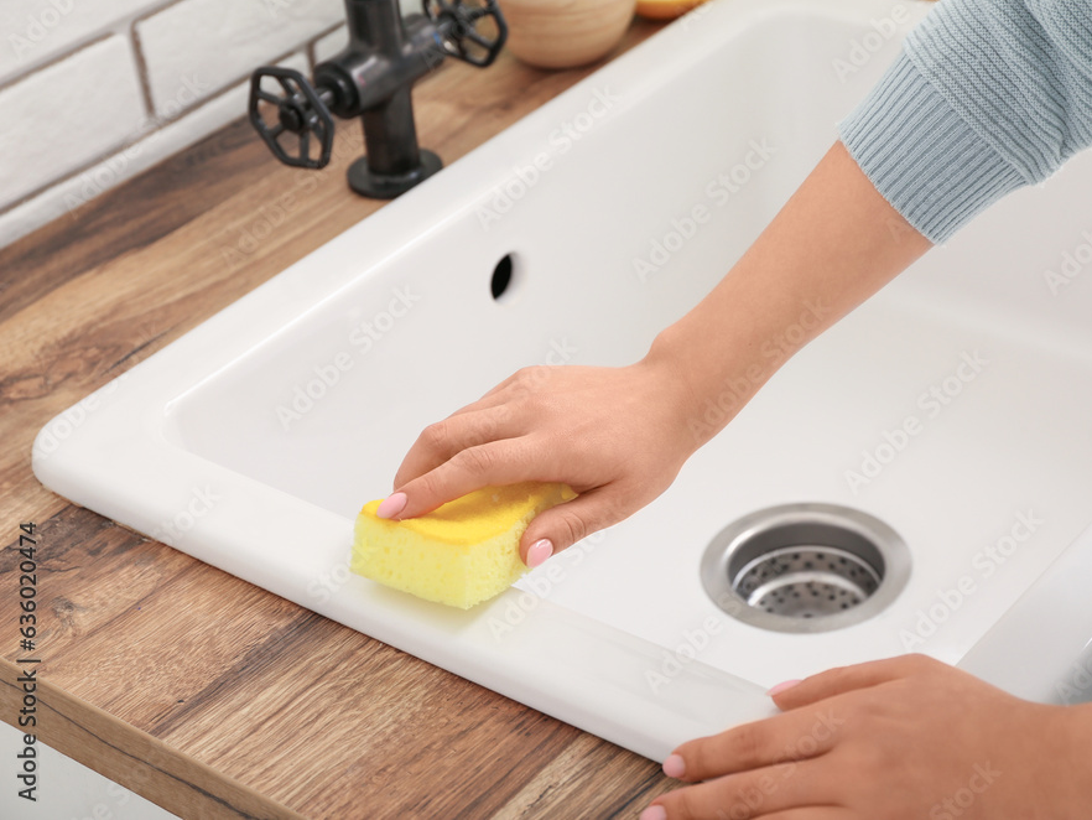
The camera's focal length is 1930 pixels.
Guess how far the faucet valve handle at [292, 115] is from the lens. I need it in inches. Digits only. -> 38.9
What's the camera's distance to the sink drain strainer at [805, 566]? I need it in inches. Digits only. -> 43.5
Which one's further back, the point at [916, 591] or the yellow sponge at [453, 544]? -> point at [916, 591]
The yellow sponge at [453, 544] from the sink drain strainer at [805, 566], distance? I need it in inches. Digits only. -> 14.7
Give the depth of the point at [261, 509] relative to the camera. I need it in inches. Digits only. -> 32.7
